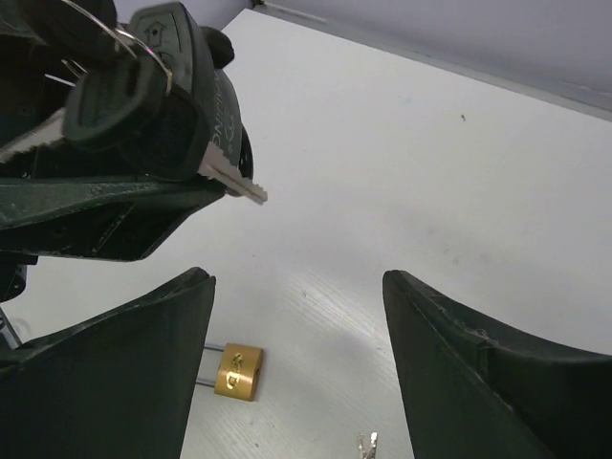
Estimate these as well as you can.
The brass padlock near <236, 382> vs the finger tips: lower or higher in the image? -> Lower
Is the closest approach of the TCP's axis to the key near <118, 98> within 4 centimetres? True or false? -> False
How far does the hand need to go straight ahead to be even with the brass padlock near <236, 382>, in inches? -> Roughly 2.1 inches
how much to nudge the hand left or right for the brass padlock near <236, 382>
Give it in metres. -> Left 0.071 metres
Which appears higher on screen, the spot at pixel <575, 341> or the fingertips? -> The fingertips
